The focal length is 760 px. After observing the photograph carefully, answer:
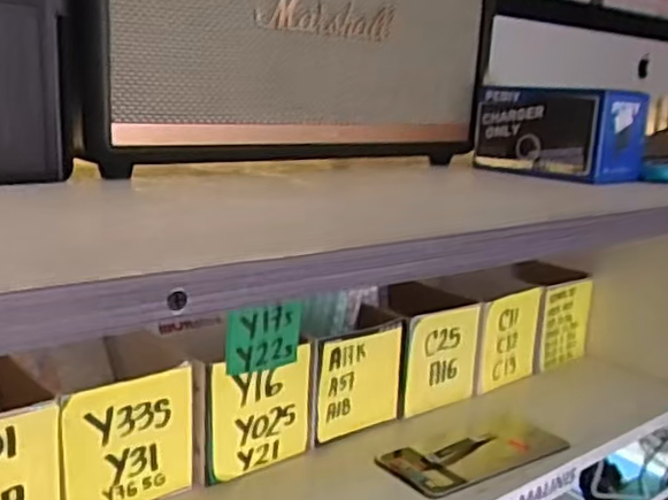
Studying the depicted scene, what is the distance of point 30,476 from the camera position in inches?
17.73

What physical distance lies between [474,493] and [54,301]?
402 mm

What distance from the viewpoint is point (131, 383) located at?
1.606ft

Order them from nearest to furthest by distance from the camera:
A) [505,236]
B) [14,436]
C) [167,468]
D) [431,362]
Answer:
[505,236] → [14,436] → [167,468] → [431,362]

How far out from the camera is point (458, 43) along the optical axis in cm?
59.9

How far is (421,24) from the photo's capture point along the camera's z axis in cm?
56.5

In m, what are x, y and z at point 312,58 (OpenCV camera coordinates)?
(-0.015, -0.129, 0.516)

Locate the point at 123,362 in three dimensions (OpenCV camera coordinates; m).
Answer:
(-0.164, 0.088, 0.595)

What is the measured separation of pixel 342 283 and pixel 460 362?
42.3 cm

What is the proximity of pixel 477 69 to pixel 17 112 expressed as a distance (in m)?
0.370

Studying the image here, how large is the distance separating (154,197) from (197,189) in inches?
1.03

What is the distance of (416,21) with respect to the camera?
561mm

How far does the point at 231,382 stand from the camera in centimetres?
52.9

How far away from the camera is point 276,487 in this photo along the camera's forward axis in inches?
22.69

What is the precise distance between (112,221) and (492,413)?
0.423 metres

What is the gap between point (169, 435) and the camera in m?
0.512

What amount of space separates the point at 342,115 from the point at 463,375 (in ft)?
0.949

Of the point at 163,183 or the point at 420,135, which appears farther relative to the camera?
the point at 420,135

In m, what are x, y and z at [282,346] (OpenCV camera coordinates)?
(-0.037, 0.070, 0.550)

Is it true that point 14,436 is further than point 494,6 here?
No

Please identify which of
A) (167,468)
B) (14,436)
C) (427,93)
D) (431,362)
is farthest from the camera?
(431,362)

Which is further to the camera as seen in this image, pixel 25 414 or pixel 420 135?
pixel 420 135

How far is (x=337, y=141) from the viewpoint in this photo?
54.1 centimetres
